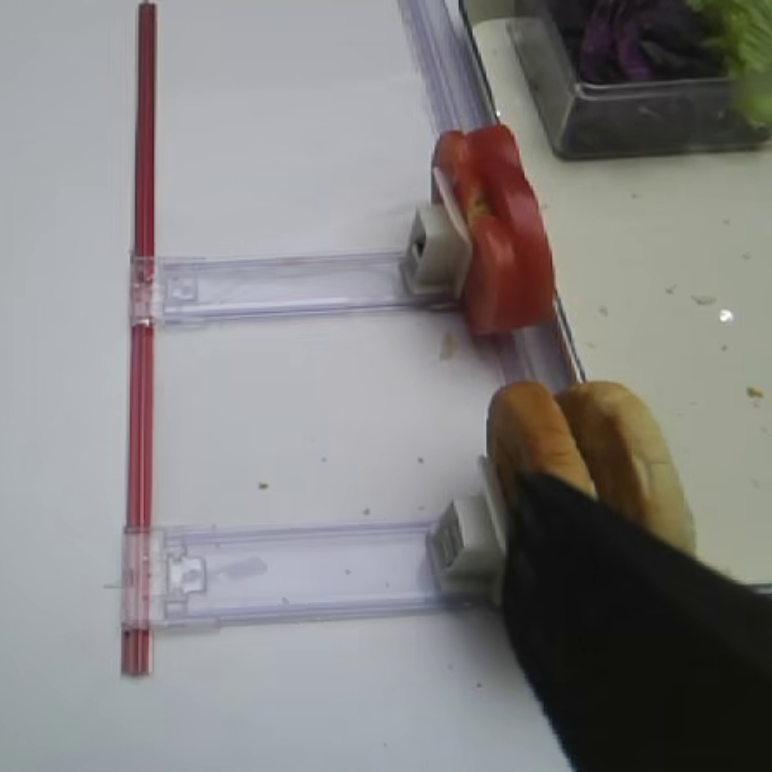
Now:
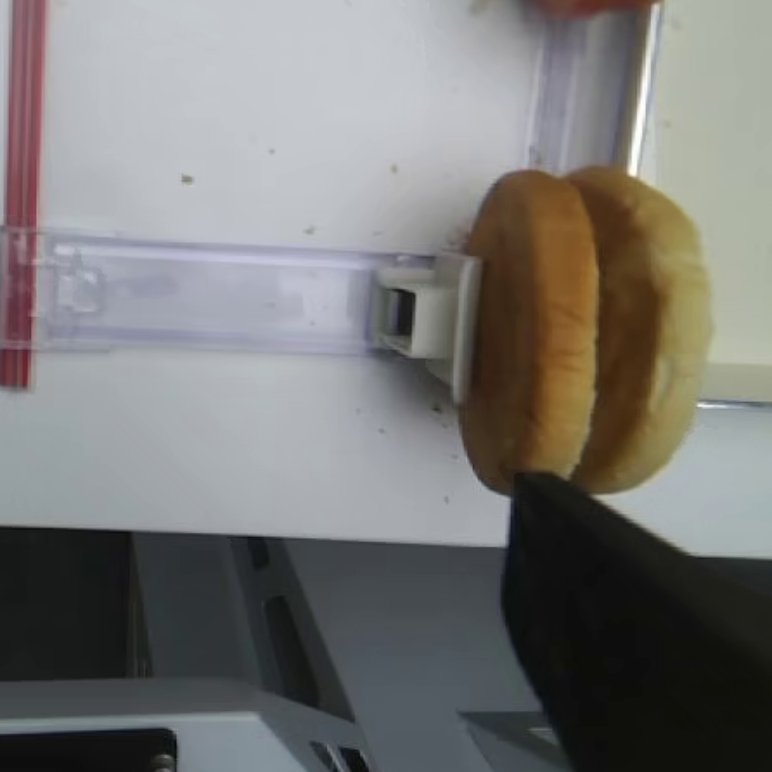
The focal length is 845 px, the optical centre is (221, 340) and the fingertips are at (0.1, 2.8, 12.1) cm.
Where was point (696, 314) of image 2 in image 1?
[644, 419]
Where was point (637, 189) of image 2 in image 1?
[580, 386]
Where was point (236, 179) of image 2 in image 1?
[301, 480]
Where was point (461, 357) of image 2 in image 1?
[503, 543]
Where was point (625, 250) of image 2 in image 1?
[584, 414]
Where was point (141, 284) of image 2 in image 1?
[236, 569]
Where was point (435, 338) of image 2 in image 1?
[479, 529]
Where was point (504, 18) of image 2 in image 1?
[467, 359]
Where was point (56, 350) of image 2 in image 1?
[171, 628]
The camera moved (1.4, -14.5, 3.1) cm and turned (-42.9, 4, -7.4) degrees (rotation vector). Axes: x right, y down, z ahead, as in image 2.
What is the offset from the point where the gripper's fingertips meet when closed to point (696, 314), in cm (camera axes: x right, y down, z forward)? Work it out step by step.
Match in image 1: (644, 419)
Lens distortion: small
With the camera's turn undone = (644, 419) rotated by (42.9, -4, 7.4) degrees = (684, -226)
Shift in y = -226 − 314 = -540 px
Pixels from centre = -226 − 340 = -566 px
Depth = (focal length × move down − pixels from centre × move ahead) ÷ shift = (845 × (-14.5) − (-566) × 3.1) ÷ (-540) = (-12252.5 − (-1754.6)) ÷ (-540) = -10497.9 ÷ (-540) = 19.4 cm
Right of the camera = (x − centre x) × depth ÷ focal length = (696 − 221) × 19.4 ÷ 845 = 10.9 cm
Down from the camera = (y − centre y) × depth ÷ focal length = (314 − 340) × 19.4 ÷ 845 = -0.6 cm
Offset = (right, down, depth) − fingertips = (10.9, -0.6, 19.4) − (0.1, 2.8, 12.1) = (10.8, -3.4, 7.3) cm
Between the fingers? no
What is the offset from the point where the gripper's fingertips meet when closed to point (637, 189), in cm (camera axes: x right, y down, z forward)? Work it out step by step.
Match in image 1: (580, 386)
Lens distortion: small
With the camera's turn undone = (580, 386) rotated by (42.9, -4, 7.4) degrees = (632, -287)
Shift in y = -287 − 189 = -476 px
Pixels from centre = -287 − 340 = -627 px
Depth = (focal length × move down − pixels from centre × move ahead) ÷ shift = (845 × (-14.5) − (-627) × 3.1) ÷ (-476) = (-12252.5 − (-1943.7)) ÷ (-476) = -10308.8 ÷ (-476) = 21.7 cm
Right of the camera ≈ 10.6 cm
Down from the camera ≈ -3.8 cm
Offset = (right, down, depth) − fingertips = (10.6, -3.8, 21.7) − (0.1, 2.8, 12.1) = (10.5, -6.6, 9.6) cm
Between the fingers? no
